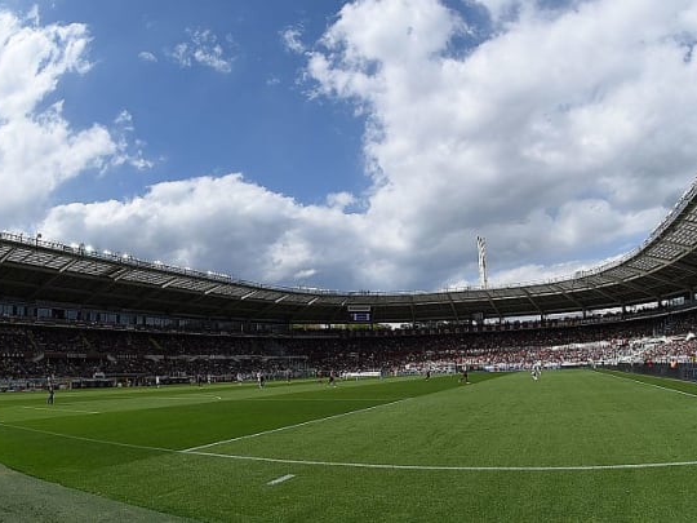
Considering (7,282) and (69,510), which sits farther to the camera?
(7,282)

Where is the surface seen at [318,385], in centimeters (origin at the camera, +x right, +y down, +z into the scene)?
(-291, 1226, 5561)

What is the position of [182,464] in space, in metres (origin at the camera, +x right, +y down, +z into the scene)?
(-3.58, 4.41, 12.42)

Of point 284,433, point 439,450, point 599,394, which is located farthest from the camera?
point 599,394

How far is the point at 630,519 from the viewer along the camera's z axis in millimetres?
6695

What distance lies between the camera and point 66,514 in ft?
27.8

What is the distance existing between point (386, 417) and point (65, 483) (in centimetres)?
1178

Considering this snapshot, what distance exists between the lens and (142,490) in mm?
9931

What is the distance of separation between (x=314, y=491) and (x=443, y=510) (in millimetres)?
2435

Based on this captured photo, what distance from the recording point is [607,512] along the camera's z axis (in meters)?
7.07

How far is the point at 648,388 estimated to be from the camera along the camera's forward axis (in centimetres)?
3074

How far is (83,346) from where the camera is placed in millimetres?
77870

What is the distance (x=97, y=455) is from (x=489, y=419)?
11.7 meters

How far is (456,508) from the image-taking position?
7.71 meters

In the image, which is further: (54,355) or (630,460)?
(54,355)

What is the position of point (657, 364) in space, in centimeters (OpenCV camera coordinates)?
(2742, 914, 4770)

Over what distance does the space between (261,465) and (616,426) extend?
989 cm

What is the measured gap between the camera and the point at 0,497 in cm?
981

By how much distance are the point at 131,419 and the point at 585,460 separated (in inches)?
760

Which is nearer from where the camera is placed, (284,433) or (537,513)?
(537,513)

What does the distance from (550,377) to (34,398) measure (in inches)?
1721

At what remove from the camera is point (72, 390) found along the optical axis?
198 ft

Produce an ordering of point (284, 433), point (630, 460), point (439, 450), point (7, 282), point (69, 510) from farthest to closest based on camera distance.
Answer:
point (7, 282) > point (284, 433) > point (439, 450) > point (630, 460) > point (69, 510)
